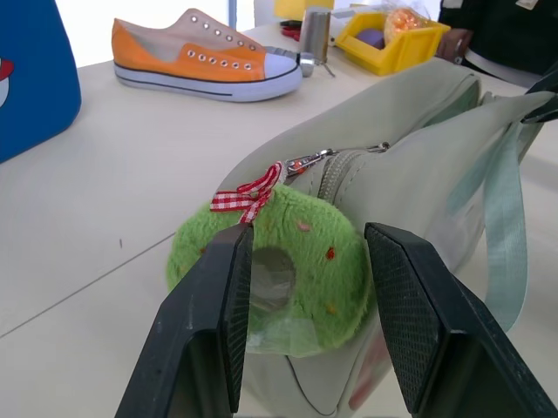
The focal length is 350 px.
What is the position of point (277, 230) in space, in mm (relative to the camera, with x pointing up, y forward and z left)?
(-6, 109, 1)

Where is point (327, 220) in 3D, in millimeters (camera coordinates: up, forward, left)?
(-3, 103, -14)

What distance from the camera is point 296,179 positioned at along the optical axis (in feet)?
0.405

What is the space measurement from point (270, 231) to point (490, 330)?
0.214 feet

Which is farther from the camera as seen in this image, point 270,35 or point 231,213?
point 270,35

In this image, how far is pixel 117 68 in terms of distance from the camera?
476 mm

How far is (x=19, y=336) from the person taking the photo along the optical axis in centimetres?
22.0

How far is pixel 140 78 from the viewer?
0.474 metres

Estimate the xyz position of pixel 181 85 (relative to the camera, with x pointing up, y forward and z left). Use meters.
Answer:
(0.171, 0.471, 0.134)

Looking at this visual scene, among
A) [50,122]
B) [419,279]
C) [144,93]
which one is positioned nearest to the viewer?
[419,279]

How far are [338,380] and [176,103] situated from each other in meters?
0.431

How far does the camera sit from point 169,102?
46.5 centimetres

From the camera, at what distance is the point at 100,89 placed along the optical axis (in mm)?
477

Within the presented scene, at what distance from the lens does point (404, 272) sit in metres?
0.078

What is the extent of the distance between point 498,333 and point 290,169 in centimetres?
8.1

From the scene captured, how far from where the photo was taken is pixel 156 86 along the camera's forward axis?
0.479 metres

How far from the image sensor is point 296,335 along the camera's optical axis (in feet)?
0.346

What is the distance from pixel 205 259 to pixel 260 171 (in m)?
0.051

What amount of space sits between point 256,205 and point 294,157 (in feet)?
0.121

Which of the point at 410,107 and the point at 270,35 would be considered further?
the point at 270,35

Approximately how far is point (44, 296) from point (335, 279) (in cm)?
23.8

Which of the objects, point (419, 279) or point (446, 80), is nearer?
point (419, 279)

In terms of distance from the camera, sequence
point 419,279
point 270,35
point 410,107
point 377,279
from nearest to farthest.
point 419,279
point 377,279
point 410,107
point 270,35
